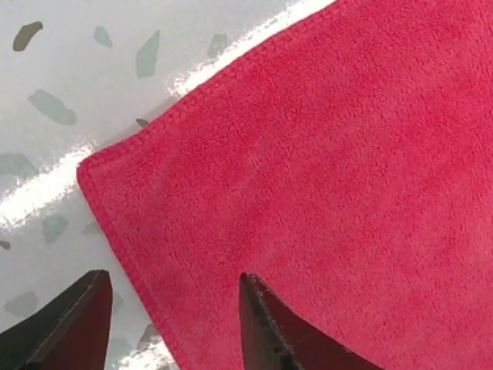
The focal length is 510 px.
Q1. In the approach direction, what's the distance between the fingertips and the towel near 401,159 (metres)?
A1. 0.068 m

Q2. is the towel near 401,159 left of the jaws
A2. no

